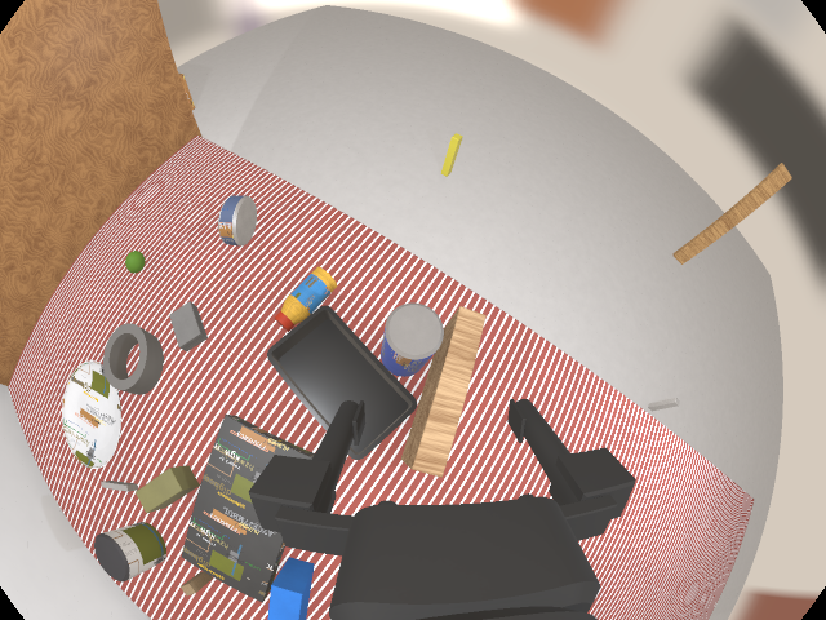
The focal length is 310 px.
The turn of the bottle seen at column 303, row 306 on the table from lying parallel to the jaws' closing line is 54°.
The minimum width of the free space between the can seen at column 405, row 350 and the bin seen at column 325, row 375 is 0.6 cm.
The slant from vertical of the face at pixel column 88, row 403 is 90°.
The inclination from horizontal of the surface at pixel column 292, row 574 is 90°.
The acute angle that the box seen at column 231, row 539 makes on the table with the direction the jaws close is 72°.
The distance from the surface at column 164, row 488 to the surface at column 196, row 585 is 15.1 cm.
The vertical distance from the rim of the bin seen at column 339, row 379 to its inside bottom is 3.8 cm.
